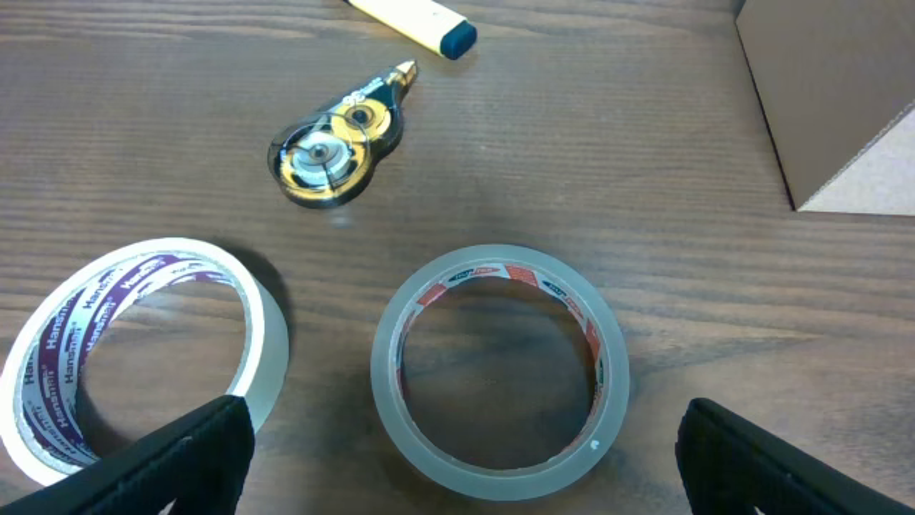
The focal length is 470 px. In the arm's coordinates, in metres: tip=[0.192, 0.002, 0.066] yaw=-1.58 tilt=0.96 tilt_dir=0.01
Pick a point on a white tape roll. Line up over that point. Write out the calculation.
White tape roll: at (157, 263)
Going straight down, the gripper lands at: (462, 457)
Error right in the image ≈ -0.125 m
Error up in the image ≈ 0.072 m
Image right, in the arm's axes = (cos(yaw), sin(yaw)) = (cos(-1.58), sin(-1.58)) = (-0.009, -1.000)
Image up, in the arm's axes = (-sin(yaw), cos(yaw)) = (1.000, -0.009)
Move = error right × image right + error up × image up = -0.125 × (-0.009, -1.000) + 0.072 × (1.000, -0.009) = (0.073, 0.124) m
New position = tip + move = (0.192, 0.002) + (0.073, 0.124) = (0.265, 0.126) m
Length of the move = √(0.073² + 0.124²) = 0.144 m
Lined up before moving (within 0.02 m)? 0.144 ≥ 0.02, so no
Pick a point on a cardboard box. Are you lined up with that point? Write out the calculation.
Cardboard box: at (827, 47)
Going straight down, the gripper lands at: (462, 457)
Error right in the image ≈ 0.149 m
Error up in the image ≈ 0.150 m
Image right, in the arm's axes = (cos(yaw), sin(yaw)) = (cos(-1.58), sin(-1.58)) = (-0.009, -1.000)
Image up, in the arm's axes = (-sin(yaw), cos(yaw)) = (1.000, -0.009)
Move = error right × image right + error up × image up = 0.149 × (-0.009, -1.000) + 0.150 × (1.000, -0.009) = (0.149, -0.150) m
New position = tip + move = (0.192, 0.002) + (0.149, -0.150) = (0.341, -0.148) m
Length of the move = √(0.149² + (-0.150)²) = 0.211 m
Lined up (within 0.02 m)? 0.211 ≥ 0.02, so no
